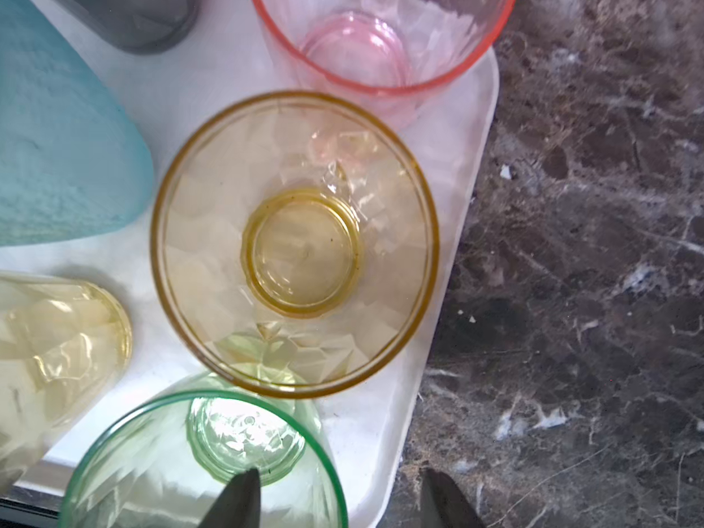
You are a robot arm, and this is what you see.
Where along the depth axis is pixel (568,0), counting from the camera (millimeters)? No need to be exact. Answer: It's 223 mm away.
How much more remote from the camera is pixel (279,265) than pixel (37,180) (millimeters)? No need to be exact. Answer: Roughly 97 mm farther from the camera.
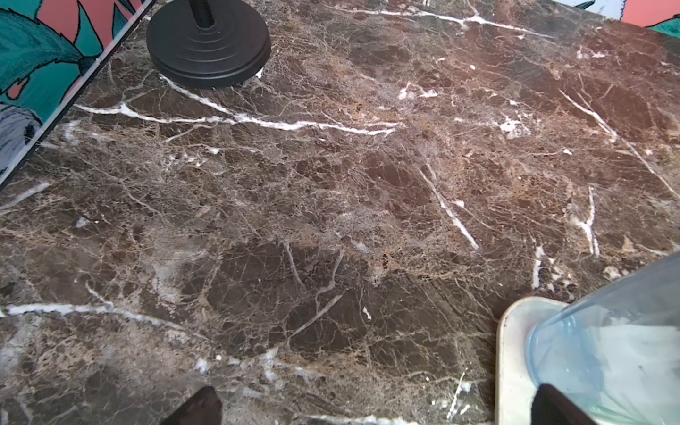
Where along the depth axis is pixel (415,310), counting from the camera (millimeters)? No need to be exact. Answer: It's 239 mm away.
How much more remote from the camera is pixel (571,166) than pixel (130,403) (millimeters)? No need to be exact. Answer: Roughly 93 mm farther from the camera.
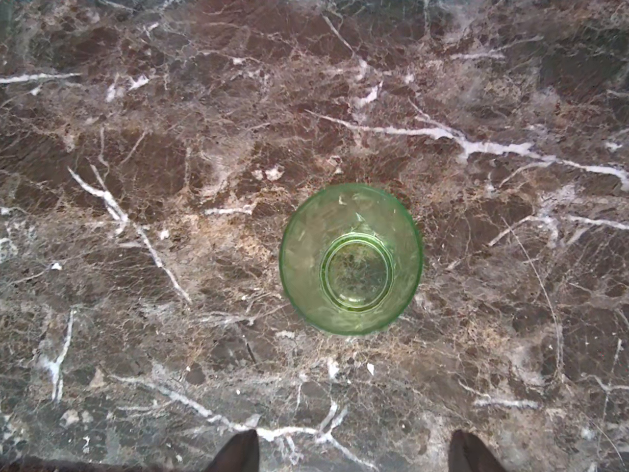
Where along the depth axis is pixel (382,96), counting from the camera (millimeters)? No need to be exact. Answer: It's 311 mm away.
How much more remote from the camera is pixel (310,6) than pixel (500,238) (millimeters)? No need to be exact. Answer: Roughly 70 mm farther from the camera.
